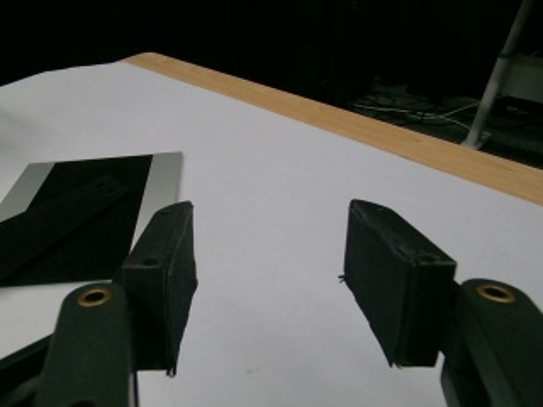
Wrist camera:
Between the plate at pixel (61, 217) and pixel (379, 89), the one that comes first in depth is the plate at pixel (61, 217).
